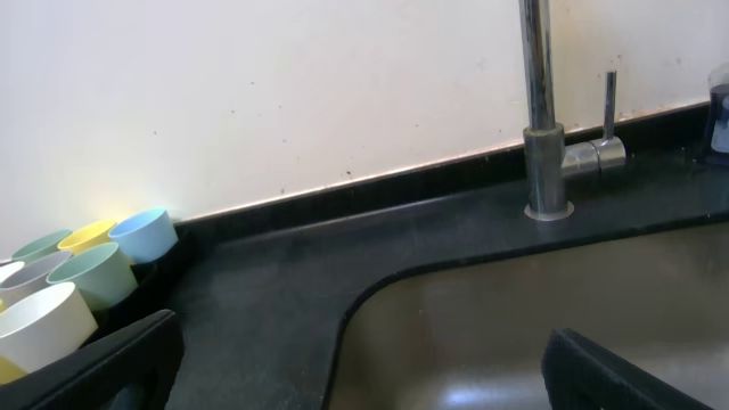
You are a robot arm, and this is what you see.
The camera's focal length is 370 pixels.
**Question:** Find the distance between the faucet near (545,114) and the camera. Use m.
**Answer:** Looks like 0.356 metres.

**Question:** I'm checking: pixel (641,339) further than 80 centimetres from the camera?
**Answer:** no

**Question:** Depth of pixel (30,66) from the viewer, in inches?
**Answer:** 19.0 inches, roughly.

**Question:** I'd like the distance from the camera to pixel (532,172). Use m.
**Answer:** 0.380 metres or so.

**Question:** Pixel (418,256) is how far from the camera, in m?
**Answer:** Close to 0.405 metres.

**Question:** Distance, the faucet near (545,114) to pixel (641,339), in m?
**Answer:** It comes to 0.262 metres.

